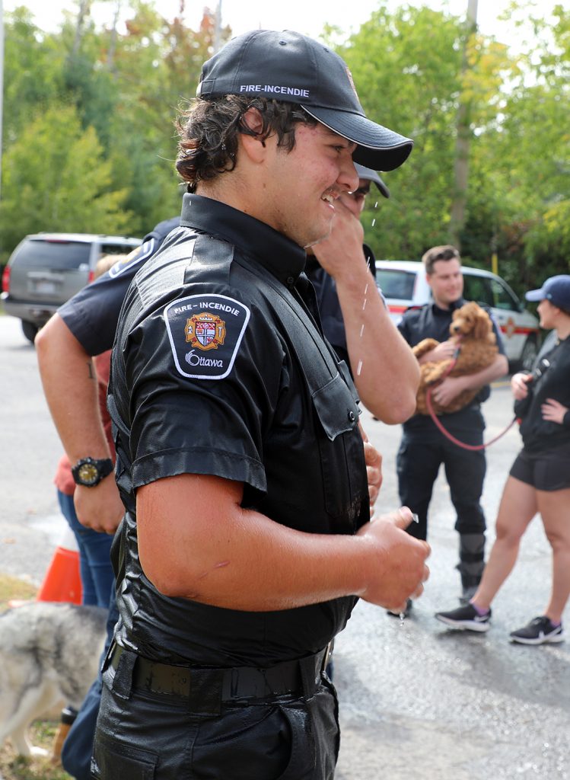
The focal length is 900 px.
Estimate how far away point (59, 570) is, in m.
3.78
